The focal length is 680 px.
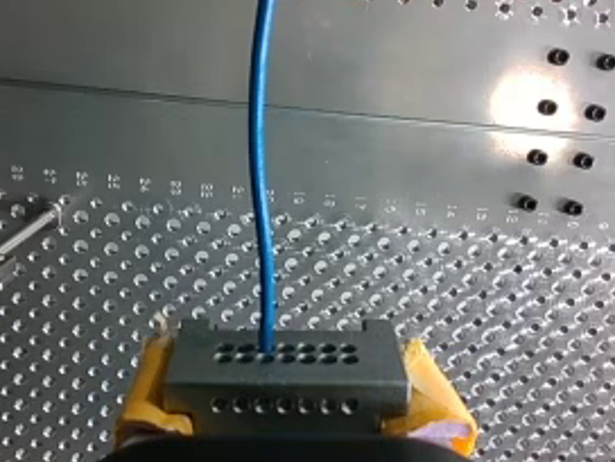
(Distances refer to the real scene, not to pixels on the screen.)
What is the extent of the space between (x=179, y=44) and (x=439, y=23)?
0.156 m

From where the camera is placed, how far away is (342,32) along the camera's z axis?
0.417m

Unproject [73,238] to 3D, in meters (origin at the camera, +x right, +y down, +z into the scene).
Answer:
(-0.153, 0.005, 0.441)

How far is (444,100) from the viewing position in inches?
16.96

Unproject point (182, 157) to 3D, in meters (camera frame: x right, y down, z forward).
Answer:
(-0.080, -0.047, 0.431)

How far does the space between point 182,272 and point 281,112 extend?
124mm

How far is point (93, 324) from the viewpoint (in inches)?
17.97

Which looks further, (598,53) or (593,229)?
(593,229)

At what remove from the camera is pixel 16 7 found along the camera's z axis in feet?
1.325

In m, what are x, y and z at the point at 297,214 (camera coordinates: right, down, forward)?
(-0.007, -0.011, 0.445)

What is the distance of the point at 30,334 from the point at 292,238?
0.191m

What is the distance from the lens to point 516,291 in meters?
0.466

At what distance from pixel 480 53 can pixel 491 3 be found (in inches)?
1.11

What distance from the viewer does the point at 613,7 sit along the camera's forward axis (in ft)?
1.387

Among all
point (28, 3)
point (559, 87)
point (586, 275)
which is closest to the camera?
point (28, 3)

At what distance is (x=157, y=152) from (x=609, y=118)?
284 mm

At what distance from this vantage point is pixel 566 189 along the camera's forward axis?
45.0cm

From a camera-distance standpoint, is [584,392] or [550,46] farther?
[584,392]

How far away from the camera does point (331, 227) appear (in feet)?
1.470

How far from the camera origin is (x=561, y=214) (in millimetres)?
454

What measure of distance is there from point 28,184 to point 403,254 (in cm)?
24.8

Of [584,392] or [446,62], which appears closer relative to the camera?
[446,62]

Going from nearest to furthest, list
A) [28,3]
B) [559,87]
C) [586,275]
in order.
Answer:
[28,3] → [559,87] → [586,275]
